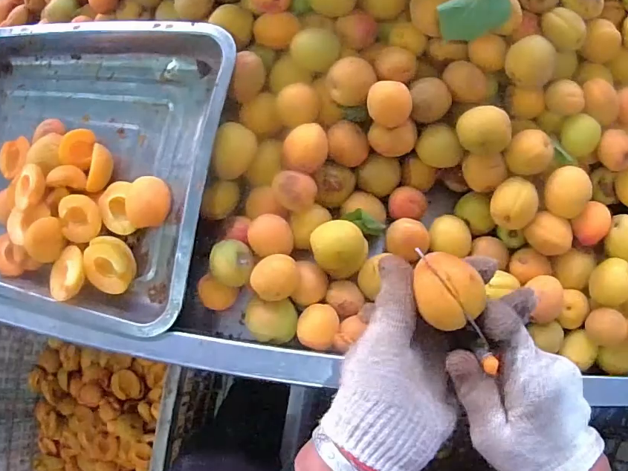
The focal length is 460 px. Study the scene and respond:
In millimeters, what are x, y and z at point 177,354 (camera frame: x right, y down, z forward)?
(-108, 91, 338)

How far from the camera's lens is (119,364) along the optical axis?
679 mm

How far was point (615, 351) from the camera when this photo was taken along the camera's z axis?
0.326m

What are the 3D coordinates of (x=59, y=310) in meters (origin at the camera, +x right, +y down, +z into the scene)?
(-0.217, 0.059, 0.341)

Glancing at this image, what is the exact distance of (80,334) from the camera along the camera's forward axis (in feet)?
1.128

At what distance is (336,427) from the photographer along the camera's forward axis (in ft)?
0.806

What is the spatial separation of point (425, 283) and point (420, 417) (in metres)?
0.078

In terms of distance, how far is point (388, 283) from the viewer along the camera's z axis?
26.1 cm

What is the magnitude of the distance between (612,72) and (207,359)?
43.9 centimetres

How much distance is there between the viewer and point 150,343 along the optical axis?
1.115ft

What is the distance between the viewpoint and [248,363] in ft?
1.090

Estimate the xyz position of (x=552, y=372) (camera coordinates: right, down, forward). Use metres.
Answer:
(0.140, 0.081, 0.235)

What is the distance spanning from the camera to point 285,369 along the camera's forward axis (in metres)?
0.327

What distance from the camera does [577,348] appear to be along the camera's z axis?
33.7 cm
